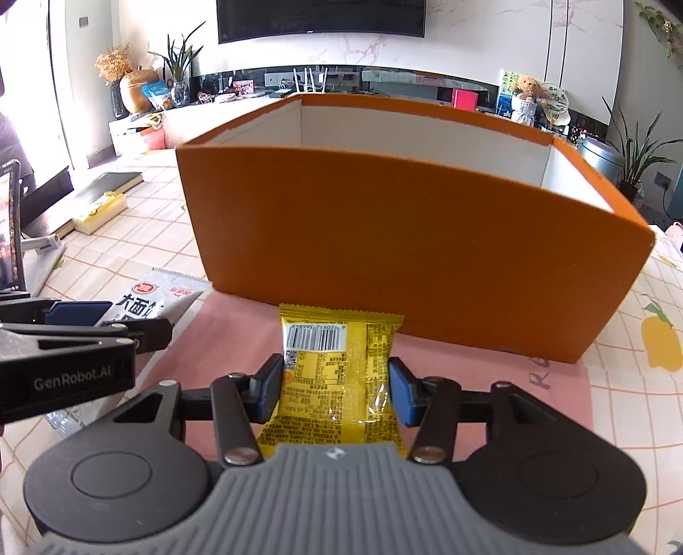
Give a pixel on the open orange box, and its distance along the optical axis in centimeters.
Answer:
(406, 243), 16.1 centimeters

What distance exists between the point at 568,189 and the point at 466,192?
0.185 metres

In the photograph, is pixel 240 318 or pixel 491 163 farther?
pixel 491 163

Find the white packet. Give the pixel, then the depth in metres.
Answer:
[150, 301], 0.165 metres

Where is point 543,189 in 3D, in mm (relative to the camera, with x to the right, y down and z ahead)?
(94, -45, 121)

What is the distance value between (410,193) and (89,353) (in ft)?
0.477

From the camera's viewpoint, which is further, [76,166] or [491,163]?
[76,166]

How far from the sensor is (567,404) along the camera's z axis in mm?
157

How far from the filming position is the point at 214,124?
63.83 inches

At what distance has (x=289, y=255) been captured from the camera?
0.188 metres

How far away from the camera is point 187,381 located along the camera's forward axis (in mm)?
172

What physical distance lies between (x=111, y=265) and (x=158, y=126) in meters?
1.929

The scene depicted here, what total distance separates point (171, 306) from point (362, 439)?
0.406ft

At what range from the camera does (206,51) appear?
1503mm

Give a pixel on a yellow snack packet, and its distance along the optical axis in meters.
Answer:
(337,376), 0.127 meters

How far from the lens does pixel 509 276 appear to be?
155 mm

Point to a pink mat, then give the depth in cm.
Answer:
(475, 366), 18.3 cm

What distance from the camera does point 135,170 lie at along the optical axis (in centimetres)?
44.5

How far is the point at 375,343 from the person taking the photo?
0.134m

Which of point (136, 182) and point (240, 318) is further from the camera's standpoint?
point (136, 182)

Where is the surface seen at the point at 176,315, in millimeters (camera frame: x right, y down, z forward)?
(-92, 16, 165)
